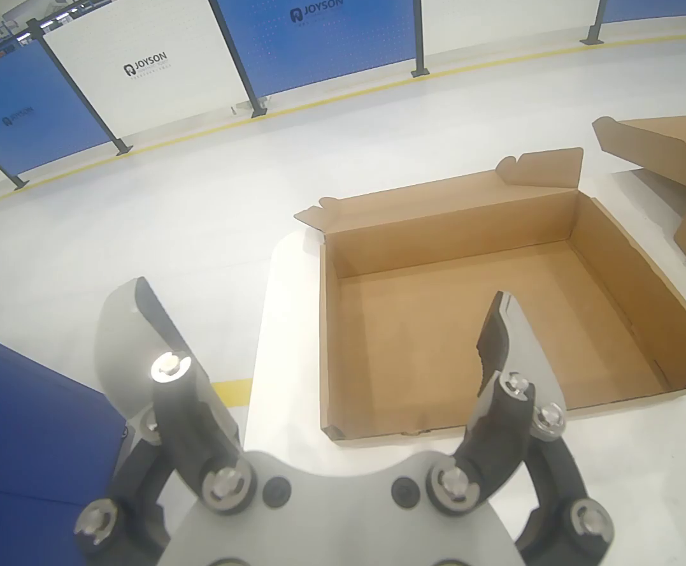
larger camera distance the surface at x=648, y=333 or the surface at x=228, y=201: surface at x=228, y=201
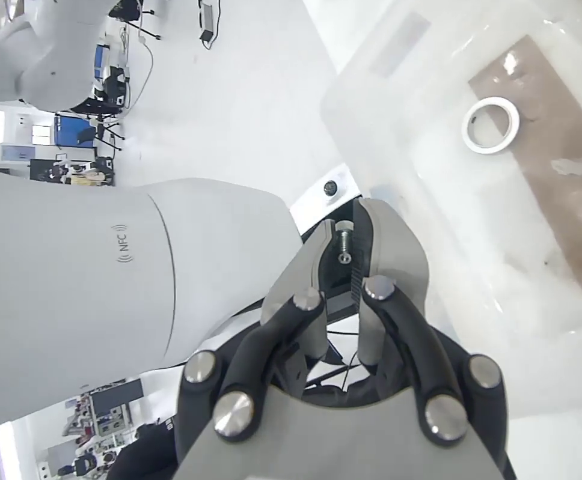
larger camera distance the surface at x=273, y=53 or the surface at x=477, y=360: surface at x=273, y=53
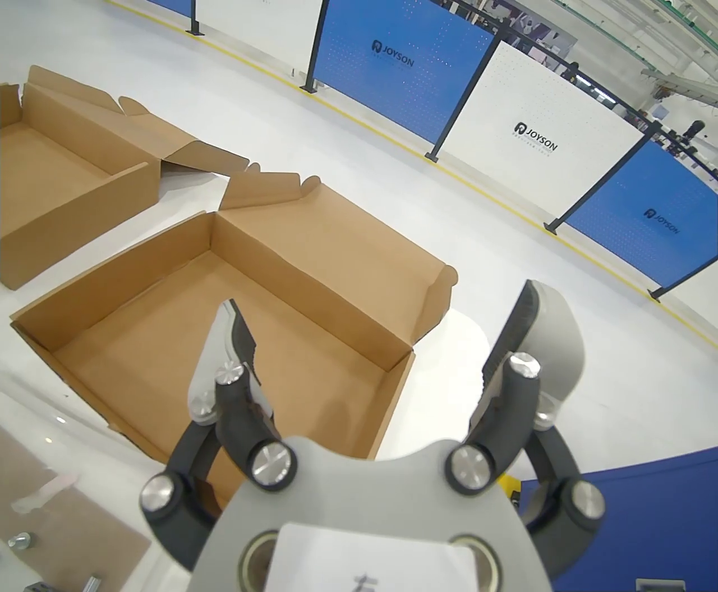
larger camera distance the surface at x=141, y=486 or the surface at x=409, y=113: surface at x=409, y=113
